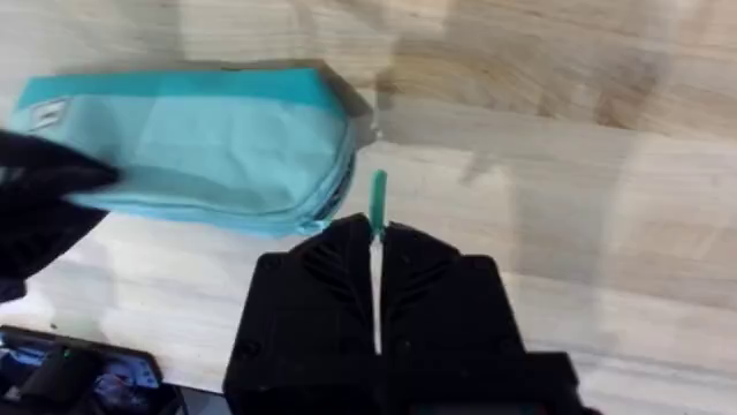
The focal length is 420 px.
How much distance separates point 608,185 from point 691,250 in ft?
0.29

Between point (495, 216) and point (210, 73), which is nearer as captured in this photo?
point (210, 73)

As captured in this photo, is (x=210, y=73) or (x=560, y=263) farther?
(x=560, y=263)

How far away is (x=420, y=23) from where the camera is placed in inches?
9.17

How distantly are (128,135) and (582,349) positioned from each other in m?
0.40

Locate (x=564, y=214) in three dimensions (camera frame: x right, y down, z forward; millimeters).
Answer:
(136, 10, 298)

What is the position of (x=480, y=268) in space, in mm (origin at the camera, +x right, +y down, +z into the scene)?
(37, 23, 143)

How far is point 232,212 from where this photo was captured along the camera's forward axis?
0.21 metres

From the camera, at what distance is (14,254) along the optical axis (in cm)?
20.2

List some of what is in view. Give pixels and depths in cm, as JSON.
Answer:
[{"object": "bag", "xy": [197, 143], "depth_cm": 23.2}]

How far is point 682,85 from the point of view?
0.23m

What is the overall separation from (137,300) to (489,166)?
0.39m

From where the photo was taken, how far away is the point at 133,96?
0.24 metres

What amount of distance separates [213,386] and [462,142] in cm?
46.9

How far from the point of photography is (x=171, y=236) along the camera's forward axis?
0.38m

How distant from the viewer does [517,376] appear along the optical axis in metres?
0.10

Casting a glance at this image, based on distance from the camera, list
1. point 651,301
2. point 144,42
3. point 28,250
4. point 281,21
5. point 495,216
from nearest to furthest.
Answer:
point 28,250 < point 281,21 < point 144,42 < point 495,216 < point 651,301

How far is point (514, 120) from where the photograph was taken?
0.853 feet
